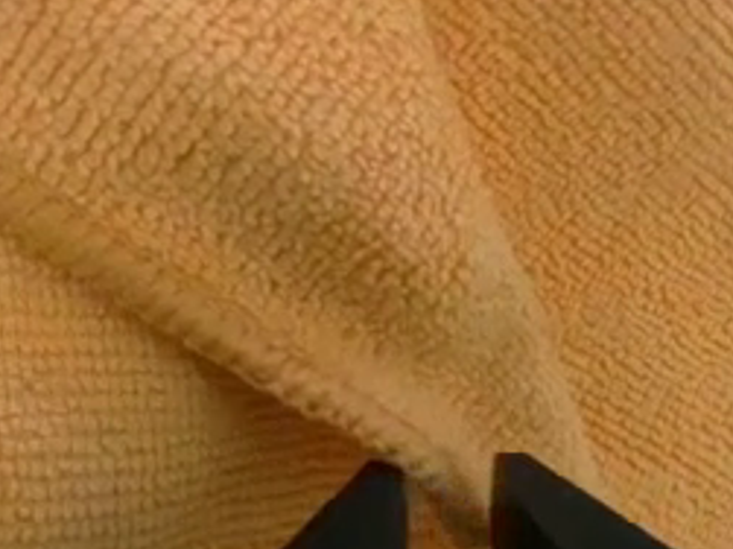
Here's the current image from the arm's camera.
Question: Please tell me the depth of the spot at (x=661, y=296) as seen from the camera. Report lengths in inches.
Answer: Estimated at 5.1 inches.

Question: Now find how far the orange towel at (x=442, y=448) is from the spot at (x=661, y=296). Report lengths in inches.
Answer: Around 1.7 inches.

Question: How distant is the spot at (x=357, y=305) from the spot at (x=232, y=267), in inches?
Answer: ~0.6 inches

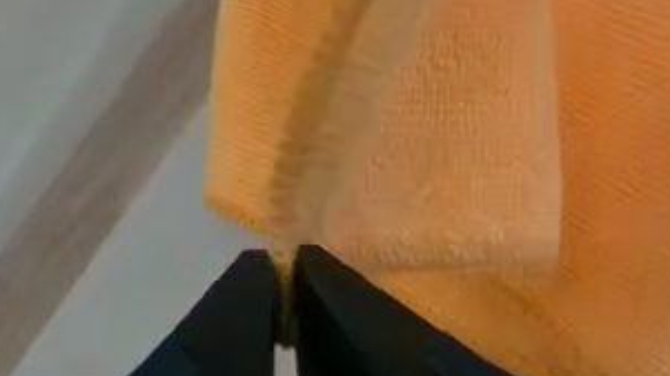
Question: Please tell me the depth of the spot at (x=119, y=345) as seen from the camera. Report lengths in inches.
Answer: Estimated at 8.5 inches.

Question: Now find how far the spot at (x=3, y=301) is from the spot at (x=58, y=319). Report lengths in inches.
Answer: Around 0.9 inches.

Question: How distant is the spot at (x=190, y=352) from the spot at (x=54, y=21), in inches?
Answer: ~7.7 inches

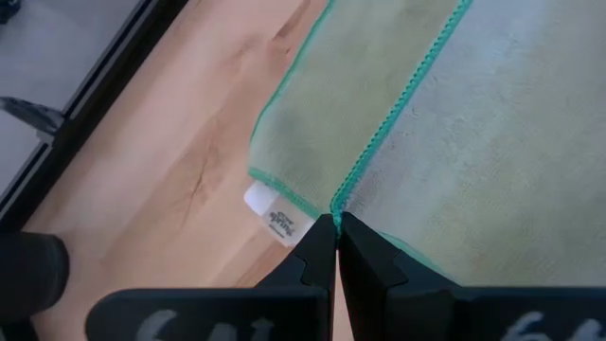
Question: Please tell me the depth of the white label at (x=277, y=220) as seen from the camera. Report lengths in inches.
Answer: Estimated at 7.9 inches.

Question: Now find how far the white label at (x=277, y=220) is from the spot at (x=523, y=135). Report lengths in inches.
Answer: Around 5.8 inches.

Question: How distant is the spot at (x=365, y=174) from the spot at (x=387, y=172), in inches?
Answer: ~0.5 inches

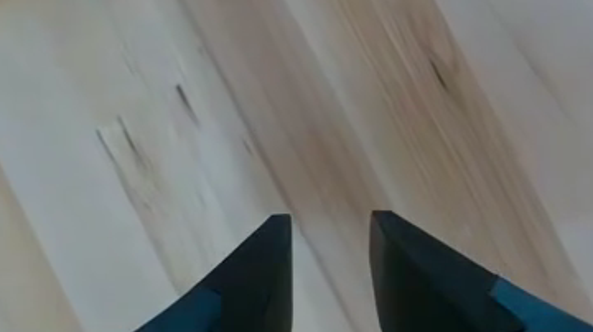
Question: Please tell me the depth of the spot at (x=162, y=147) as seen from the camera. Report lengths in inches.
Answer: Estimated at 7.8 inches.

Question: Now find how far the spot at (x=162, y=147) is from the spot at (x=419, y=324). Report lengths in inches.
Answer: Around 5.5 inches.

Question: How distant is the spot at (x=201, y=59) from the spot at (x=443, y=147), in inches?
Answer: ~3.6 inches

